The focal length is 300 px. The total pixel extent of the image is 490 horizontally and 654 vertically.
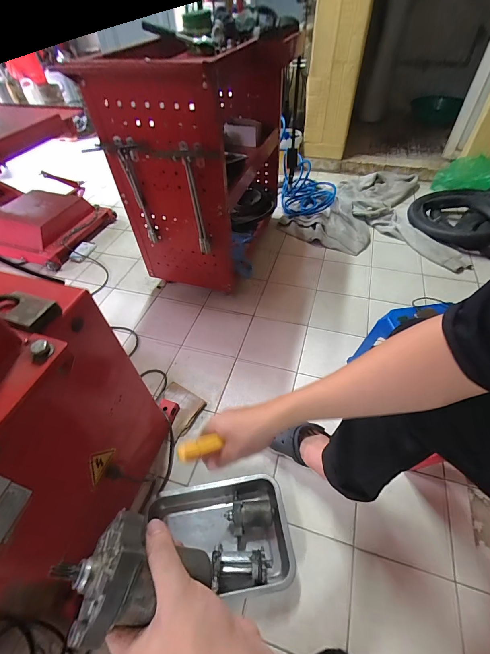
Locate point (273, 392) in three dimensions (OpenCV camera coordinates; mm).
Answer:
(87, 198, 908)

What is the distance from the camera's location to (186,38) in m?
1.027

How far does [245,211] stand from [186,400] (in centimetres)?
91.6

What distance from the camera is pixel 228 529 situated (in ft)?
2.248

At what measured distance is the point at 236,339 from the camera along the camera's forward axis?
1061 millimetres

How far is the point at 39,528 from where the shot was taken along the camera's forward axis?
64.6 centimetres

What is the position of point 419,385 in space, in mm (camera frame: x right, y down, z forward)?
(187, 62, 322)

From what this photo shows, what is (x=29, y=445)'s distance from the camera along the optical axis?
2.330ft

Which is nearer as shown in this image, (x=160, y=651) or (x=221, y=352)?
(x=160, y=651)

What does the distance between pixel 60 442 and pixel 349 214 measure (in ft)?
5.168

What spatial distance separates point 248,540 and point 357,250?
1.228 m

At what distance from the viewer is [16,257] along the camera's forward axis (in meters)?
1.427

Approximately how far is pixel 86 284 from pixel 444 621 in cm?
152.4

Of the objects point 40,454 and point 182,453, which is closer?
point 182,453

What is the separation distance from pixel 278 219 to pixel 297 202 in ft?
0.565

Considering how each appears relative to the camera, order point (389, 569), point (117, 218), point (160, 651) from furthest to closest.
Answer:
point (117, 218) → point (389, 569) → point (160, 651)

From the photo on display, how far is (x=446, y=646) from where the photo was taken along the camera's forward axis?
0.564 metres

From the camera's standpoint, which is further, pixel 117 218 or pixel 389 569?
pixel 117 218

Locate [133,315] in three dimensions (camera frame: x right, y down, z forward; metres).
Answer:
(-0.432, -0.043, 1.163)

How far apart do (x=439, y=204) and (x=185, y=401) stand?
5.427 ft

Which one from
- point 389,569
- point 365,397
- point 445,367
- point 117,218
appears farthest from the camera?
point 117,218

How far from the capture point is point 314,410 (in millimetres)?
355

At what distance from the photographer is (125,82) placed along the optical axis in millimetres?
705
